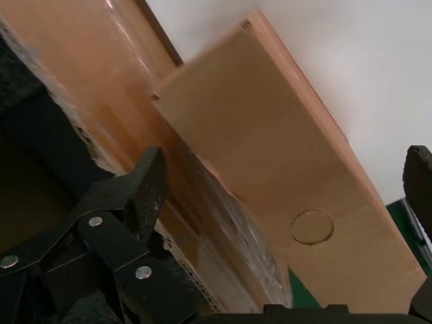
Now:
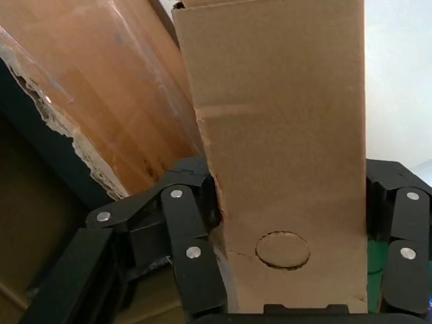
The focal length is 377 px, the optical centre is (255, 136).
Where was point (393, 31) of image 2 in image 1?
[379, 77]
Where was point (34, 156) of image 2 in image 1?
[60, 188]
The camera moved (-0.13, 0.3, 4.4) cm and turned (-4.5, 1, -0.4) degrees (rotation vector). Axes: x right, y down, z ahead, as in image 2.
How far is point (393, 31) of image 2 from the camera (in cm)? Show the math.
Same point in image 1: (379, 77)
Lens distortion: small
With the camera's turn undone = (379, 77) rotated by (4.5, -1, 0.4) degrees = (374, 48)
Shift in x = 374 - 393 = -19 px
Pixels from centre = 374 - 255 = 119 px
Depth = (focal length * move right - pixels from centre * move ahead) / shift = (377 * (-0.13) - 119 * 4.4) / (-19) = (-49.01 - 523.6) / (-19) = -572.61 / (-19) = 30.1 cm
